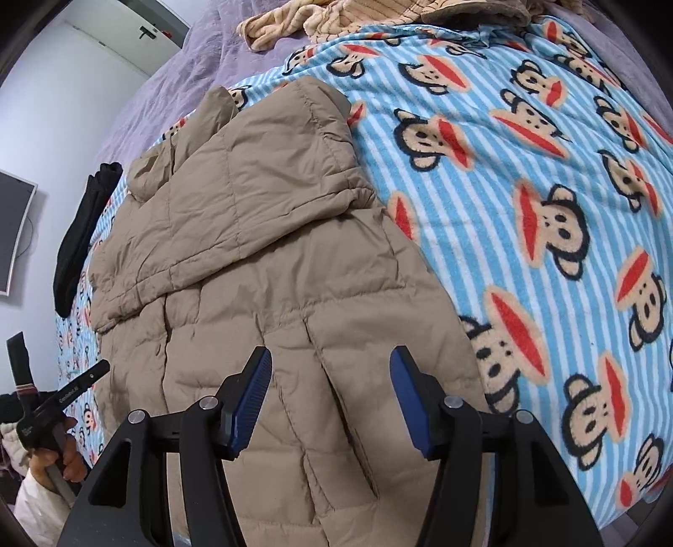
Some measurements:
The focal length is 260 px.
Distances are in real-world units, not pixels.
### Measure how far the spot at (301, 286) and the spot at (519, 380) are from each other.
I'd say 171 mm.

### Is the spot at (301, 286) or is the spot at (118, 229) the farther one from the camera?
The spot at (118, 229) is more distant.

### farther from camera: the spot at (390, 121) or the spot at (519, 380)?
Probably the spot at (390, 121).

